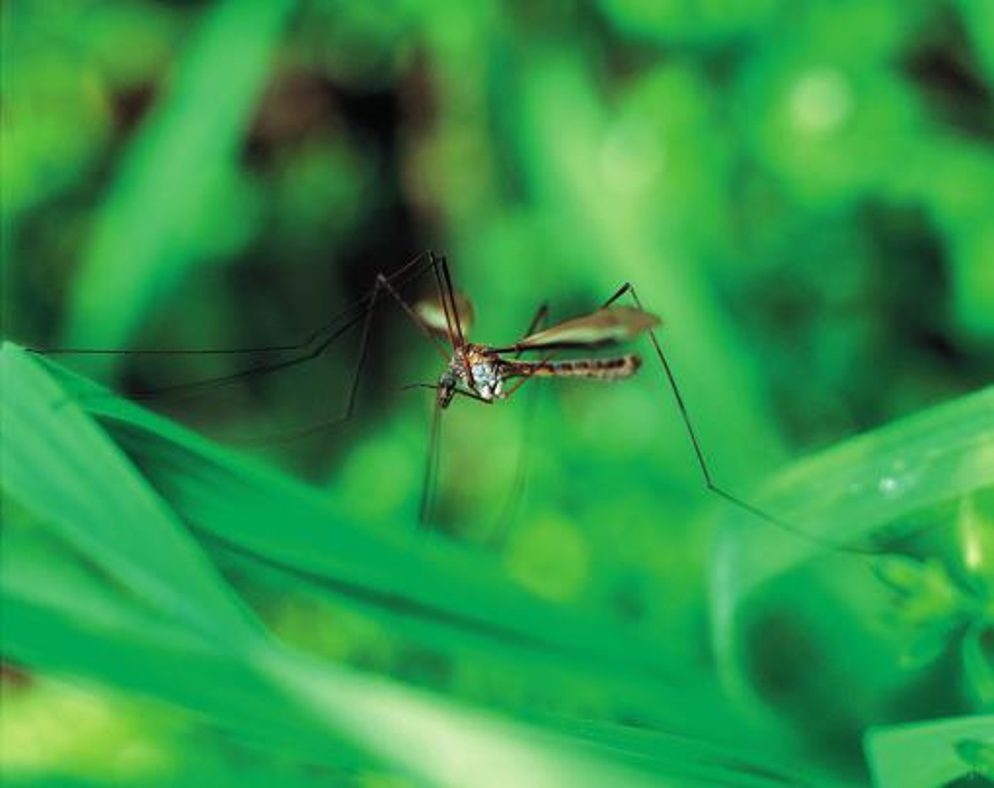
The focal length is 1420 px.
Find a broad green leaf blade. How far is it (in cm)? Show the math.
Pixel: (404, 574)
Opposite edges: (47, 363), (772, 744)
Apparent size = √((772 − 47)² + (744 − 363)²) = 819 px
Actual size ≈ 5.2 cm
Depth = focal length × actual size / apparent size = 1420 × 5.2 / 819 = 9.0 cm
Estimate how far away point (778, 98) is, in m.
0.134
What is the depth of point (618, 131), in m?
0.143
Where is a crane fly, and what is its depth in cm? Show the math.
Pixel: (466, 363)
Opposite edges: (34, 352), (876, 551)
Apparent size = √((876 − 34)² + (551 − 352)²) = 865 px
Actual size ≈ 6.8 cm
Depth = focal length × actual size / apparent size = 1420 × 6.8 / 865 = 11.2 cm
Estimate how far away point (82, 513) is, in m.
0.078
